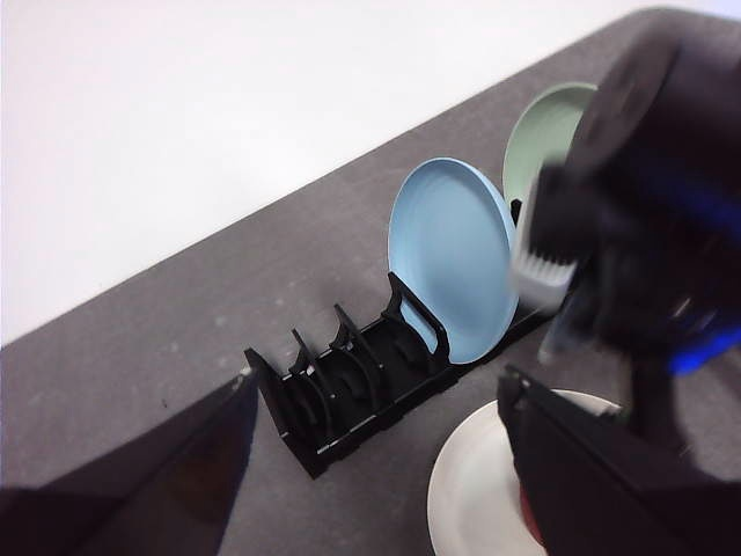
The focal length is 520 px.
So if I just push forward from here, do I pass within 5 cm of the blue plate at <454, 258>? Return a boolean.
False

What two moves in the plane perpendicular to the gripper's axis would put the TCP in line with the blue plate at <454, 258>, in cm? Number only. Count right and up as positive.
+7.8, -9.9

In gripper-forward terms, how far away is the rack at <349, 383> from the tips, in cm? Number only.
36.7

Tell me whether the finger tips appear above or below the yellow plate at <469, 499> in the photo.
Above

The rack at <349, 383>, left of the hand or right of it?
left

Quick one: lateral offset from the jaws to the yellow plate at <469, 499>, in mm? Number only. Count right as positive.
+77

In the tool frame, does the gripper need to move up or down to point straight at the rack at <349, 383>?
down

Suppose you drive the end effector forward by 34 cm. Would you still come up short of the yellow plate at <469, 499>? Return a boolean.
False

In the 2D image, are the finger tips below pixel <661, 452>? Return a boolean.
False

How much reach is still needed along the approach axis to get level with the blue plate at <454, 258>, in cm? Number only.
40.0

